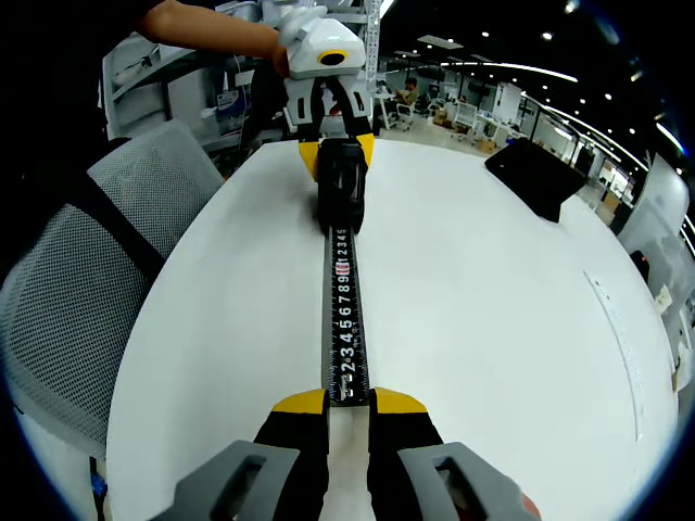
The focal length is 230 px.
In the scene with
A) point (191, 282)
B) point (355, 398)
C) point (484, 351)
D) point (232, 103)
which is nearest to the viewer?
point (355, 398)

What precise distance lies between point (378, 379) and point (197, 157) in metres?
0.406

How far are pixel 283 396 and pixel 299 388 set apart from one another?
1.2cm

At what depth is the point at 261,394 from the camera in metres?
0.126

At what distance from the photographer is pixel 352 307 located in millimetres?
164

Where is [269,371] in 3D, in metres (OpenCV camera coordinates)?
(-0.053, 0.063, 0.137)

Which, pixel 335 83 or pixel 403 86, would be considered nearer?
pixel 335 83

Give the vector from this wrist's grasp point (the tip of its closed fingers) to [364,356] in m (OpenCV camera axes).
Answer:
(0.005, -0.012, 0.013)

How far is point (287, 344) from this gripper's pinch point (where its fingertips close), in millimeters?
56

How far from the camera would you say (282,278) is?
190 mm

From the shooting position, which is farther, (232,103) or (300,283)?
(232,103)

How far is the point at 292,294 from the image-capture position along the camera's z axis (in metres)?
0.180

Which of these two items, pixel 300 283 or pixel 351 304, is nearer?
pixel 351 304

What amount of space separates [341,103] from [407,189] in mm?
154

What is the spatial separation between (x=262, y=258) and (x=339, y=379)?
0.443 feet

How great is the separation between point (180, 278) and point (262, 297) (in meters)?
0.100

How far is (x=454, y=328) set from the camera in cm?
16.4

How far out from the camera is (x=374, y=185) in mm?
311

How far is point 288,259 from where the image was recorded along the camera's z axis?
205 mm

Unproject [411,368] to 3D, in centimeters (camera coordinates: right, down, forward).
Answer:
(4.1, 6.2, 14.3)

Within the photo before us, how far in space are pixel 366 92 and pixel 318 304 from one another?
23.3cm

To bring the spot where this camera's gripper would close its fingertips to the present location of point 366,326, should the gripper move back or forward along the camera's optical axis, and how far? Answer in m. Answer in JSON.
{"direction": "forward", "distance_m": 0.038}

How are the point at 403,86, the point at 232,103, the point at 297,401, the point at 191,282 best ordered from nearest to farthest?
the point at 297,401 → the point at 191,282 → the point at 232,103 → the point at 403,86

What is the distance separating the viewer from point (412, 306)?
176mm

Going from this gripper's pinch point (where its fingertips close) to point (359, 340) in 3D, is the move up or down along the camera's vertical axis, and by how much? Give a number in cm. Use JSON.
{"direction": "up", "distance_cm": 2.0}

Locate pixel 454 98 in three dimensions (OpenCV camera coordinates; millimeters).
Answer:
(2297, -3959, 3549)

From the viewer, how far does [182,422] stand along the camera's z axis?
10.1cm
